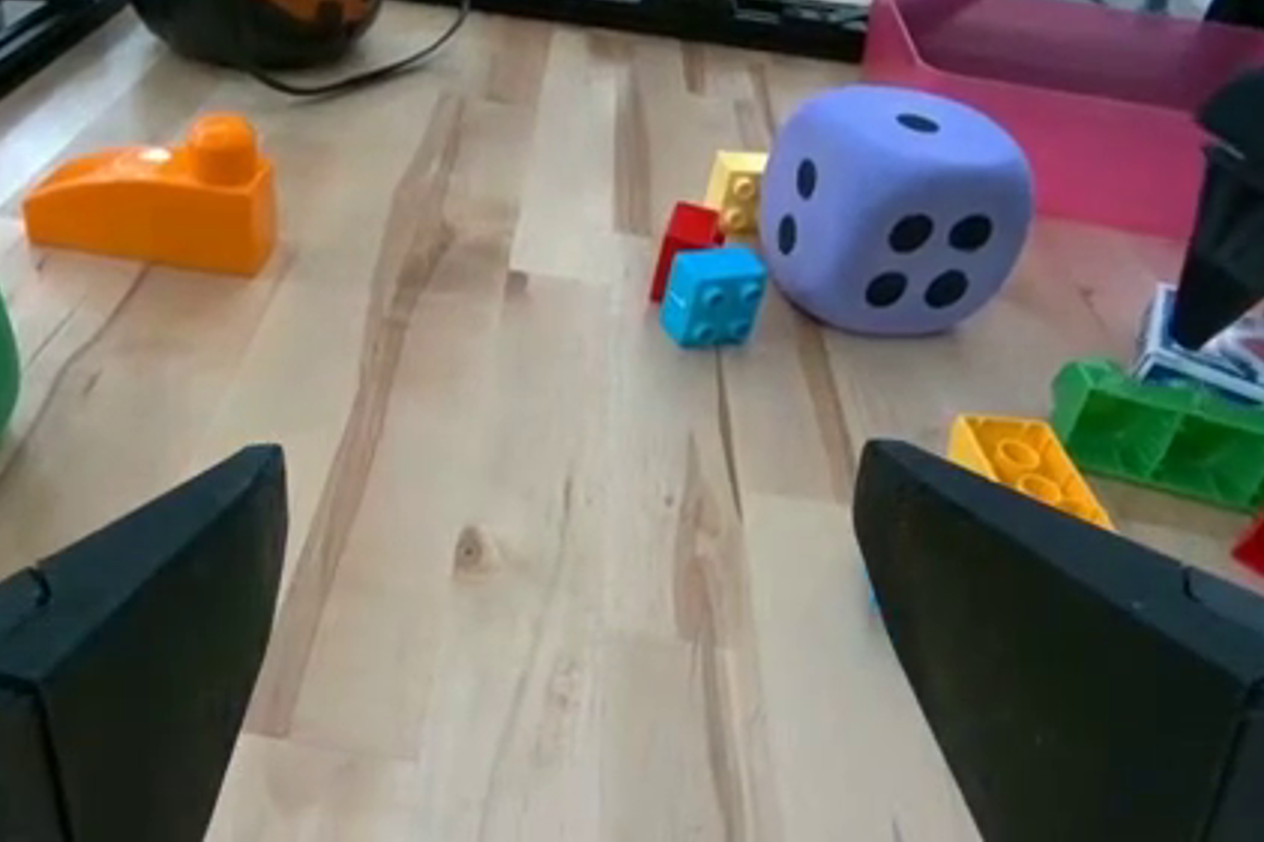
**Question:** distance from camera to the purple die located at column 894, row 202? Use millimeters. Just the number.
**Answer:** 360

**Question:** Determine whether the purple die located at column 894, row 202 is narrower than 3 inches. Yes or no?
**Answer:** No

